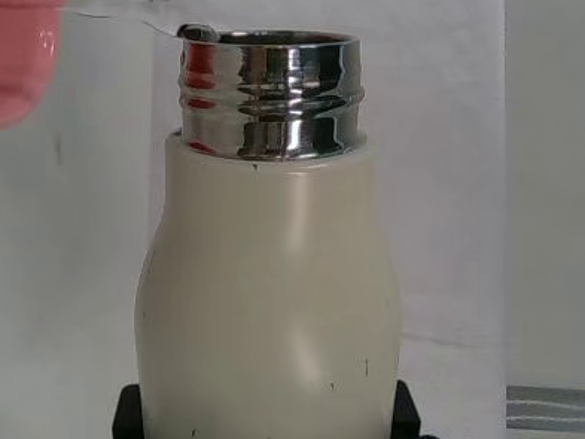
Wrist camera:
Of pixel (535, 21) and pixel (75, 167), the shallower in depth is pixel (75, 167).
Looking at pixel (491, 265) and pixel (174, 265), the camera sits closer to pixel (174, 265).
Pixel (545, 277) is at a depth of 77.3 centimetres.
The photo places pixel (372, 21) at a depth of 54.5 centimetres.
